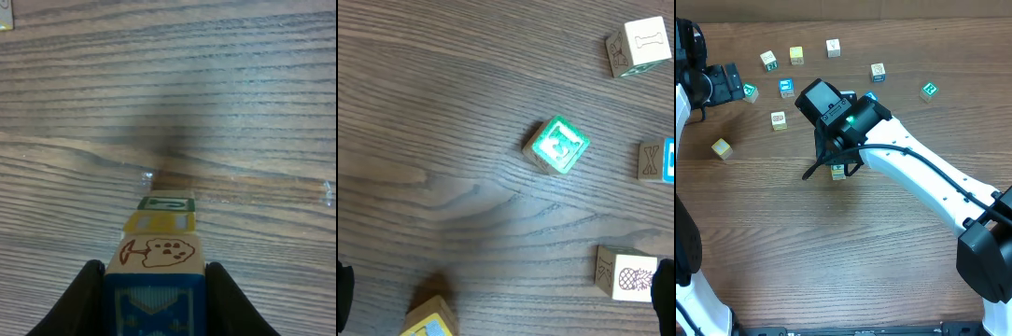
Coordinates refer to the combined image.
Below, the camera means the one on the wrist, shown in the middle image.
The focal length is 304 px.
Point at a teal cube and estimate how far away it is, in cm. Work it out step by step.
Location: (555, 145)
Opposite edges: (536, 130), (575, 162)
Size in the image = √((575 − 536)² + (162 − 130)²) = 50 px
Actual size ≈ 3.4 cm
Distance from the camera = focal length × actual size / size in the image = 304 × 3.4 / 50 = 20.7 cm
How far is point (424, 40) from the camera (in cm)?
22.7
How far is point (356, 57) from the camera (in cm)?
22.1
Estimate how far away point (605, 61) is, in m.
0.241
